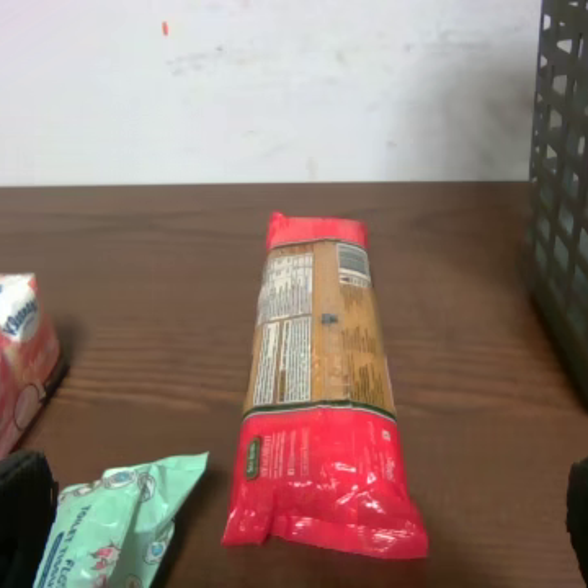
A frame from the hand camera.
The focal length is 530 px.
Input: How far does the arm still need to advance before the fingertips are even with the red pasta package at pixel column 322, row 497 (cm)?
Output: Roughly 10.7 centimeters ahead of the tips.
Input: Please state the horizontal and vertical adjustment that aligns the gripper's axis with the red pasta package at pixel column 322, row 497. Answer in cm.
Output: It's 0.7 centimeters right and 11.9 centimeters down.
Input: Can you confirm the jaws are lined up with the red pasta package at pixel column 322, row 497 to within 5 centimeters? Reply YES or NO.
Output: NO.
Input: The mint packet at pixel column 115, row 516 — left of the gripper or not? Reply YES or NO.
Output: YES.
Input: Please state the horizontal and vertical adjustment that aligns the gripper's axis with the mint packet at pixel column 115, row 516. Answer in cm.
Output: Move 7.9 centimeters left and 10.5 centimeters down.
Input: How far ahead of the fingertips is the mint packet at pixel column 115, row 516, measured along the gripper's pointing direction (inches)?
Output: 3.3 inches or so.
